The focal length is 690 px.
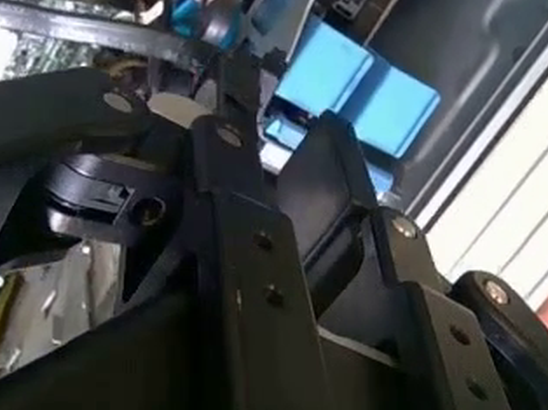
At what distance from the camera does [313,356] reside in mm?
78

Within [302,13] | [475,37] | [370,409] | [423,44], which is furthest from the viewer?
[423,44]

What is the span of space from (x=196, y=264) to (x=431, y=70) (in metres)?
0.191

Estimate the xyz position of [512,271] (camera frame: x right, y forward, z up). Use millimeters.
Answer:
(172, 510, -47)

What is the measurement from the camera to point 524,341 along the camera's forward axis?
0.109m

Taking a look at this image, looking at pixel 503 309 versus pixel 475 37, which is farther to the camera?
pixel 475 37

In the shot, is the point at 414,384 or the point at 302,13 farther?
the point at 302,13

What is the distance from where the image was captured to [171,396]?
0.074 m

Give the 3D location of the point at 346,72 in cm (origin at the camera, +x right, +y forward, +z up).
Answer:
(2.2, 21.3, 4.1)

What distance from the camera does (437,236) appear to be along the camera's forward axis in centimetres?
47.2

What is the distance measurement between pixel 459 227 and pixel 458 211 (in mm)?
13

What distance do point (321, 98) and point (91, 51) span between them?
0.150 metres

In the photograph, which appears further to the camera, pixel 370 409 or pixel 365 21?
pixel 365 21

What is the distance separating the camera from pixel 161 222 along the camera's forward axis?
0.355ft

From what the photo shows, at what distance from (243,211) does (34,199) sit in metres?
0.030

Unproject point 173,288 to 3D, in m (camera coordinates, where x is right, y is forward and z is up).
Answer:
(-0.013, 0.091, -0.011)

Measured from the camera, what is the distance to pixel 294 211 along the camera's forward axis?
140 millimetres

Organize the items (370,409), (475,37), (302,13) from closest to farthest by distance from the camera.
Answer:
1. (370,409)
2. (302,13)
3. (475,37)

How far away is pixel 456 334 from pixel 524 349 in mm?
18

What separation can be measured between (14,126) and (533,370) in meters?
0.082

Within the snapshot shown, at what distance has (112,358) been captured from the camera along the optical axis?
0.243ft

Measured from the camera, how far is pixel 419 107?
227mm

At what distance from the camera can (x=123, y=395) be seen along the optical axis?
0.233 ft
